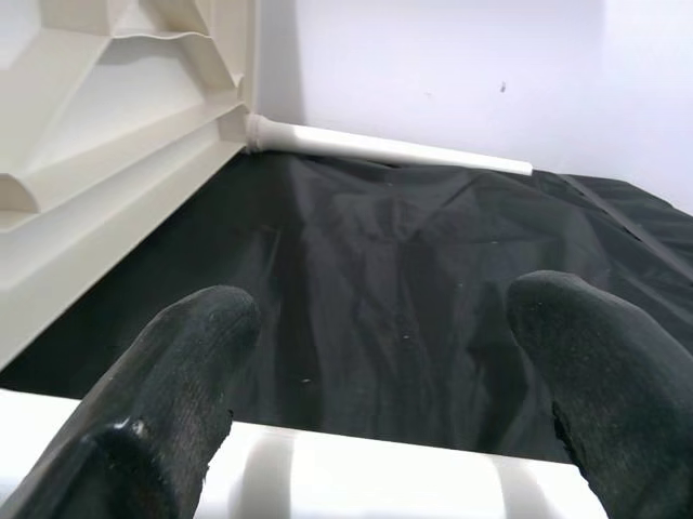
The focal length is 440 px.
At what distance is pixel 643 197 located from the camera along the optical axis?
63.8 centimetres

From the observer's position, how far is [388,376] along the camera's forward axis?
0.253 meters

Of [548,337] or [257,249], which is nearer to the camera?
[548,337]

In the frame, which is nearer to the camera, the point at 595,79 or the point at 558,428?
the point at 558,428

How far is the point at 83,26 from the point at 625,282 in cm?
48.3

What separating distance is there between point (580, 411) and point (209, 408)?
0.064 metres

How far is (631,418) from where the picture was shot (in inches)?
2.49

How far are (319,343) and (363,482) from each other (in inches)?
5.59

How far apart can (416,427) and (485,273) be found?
0.207m

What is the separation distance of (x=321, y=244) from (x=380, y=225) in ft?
0.287

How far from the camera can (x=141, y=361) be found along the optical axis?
0.066m

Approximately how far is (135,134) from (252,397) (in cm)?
24.3

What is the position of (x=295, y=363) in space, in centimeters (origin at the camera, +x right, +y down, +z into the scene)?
(-2.9, 6.4, 25.4)

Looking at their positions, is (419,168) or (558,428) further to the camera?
(419,168)

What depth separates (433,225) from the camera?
483 mm

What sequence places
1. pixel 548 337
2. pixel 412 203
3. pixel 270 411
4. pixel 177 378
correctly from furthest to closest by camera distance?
pixel 412 203, pixel 270 411, pixel 548 337, pixel 177 378

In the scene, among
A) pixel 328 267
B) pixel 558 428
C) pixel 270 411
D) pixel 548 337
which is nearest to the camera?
pixel 548 337

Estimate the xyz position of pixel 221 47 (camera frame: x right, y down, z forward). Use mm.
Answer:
(-132, -222, 463)

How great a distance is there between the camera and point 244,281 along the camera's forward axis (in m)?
0.331

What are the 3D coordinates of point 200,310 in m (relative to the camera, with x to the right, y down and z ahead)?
(-0.027, 0.010, 0.080)

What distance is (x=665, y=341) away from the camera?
65mm

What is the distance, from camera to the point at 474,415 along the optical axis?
233 millimetres

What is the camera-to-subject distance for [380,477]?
13.6cm
